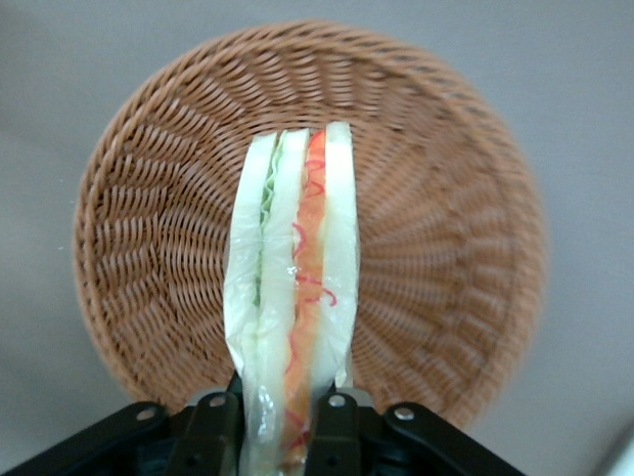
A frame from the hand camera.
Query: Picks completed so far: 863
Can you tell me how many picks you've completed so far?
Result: I've completed 863 picks so far.
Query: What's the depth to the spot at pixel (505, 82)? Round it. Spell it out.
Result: Twenty-seven centimetres.
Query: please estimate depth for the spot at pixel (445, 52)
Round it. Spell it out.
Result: Twenty-seven centimetres.
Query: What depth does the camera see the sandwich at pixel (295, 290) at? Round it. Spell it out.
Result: Fourteen centimetres.
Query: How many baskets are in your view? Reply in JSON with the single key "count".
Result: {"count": 1}
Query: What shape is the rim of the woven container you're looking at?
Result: Its rim is round.
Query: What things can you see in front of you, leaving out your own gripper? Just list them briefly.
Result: A wrapped sandwich and a wicker basket.
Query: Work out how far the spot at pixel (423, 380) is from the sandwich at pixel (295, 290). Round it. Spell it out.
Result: Eighteen centimetres.
